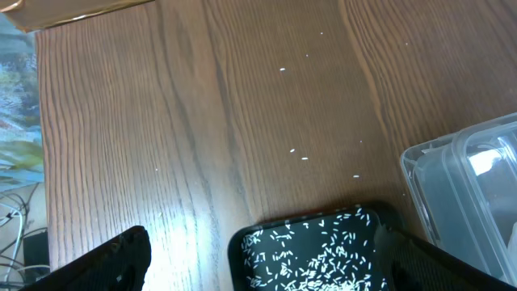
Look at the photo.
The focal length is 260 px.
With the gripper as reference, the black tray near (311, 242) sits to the right.
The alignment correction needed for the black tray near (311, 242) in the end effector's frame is 0.061 metres right and 0.167 metres down.
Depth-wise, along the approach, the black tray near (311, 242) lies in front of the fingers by 0.158 metres.
